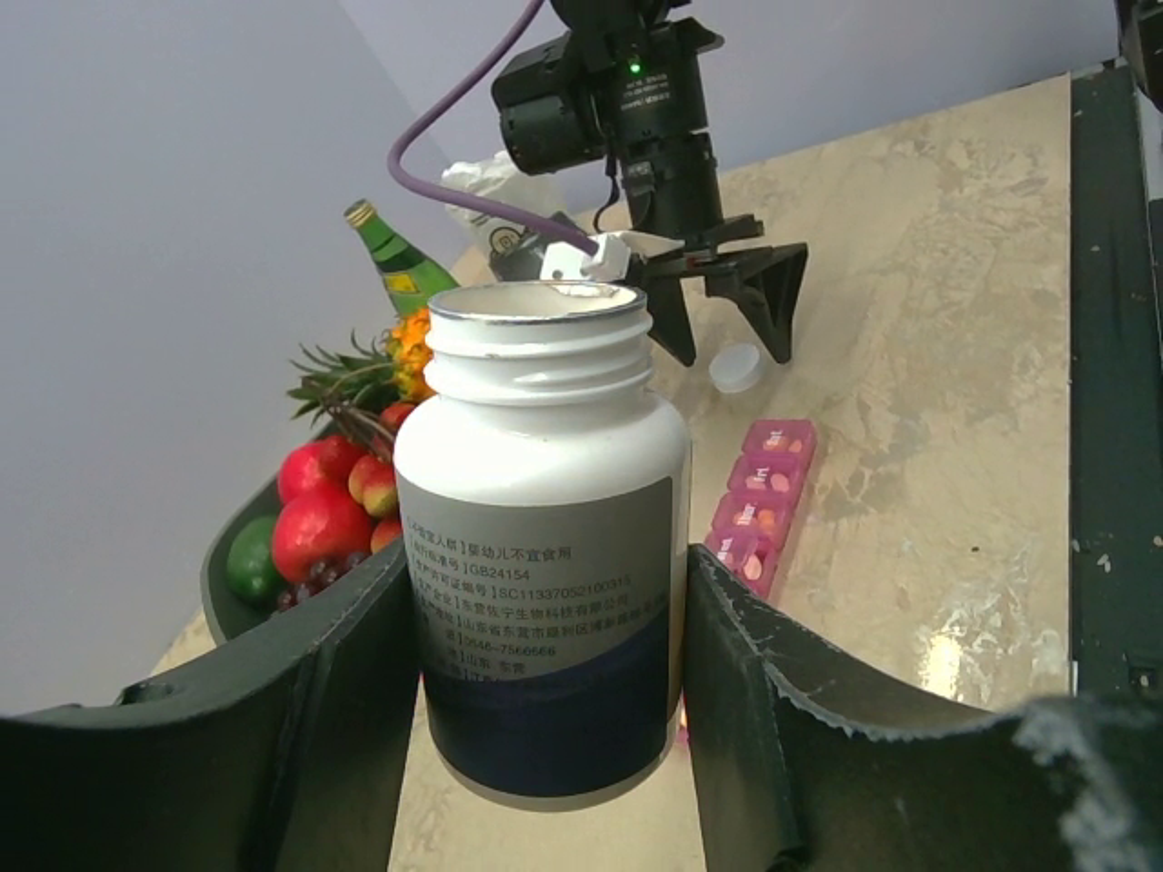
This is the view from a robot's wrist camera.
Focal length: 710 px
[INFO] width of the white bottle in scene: 0.046 meters
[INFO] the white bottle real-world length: 0.087 meters
